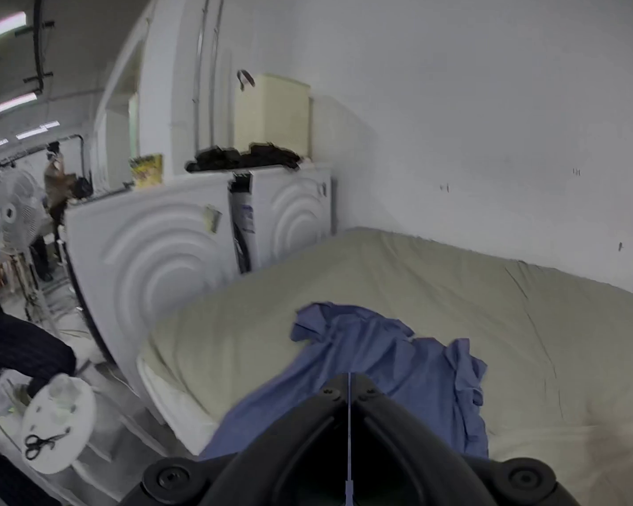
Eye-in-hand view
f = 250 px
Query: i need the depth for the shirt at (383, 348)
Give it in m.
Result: 0.446
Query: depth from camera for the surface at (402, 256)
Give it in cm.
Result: 93.5
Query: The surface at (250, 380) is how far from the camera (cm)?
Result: 41.1
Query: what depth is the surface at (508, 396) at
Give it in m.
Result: 0.310
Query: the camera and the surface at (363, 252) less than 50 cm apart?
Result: no
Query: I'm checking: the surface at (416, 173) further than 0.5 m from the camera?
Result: yes
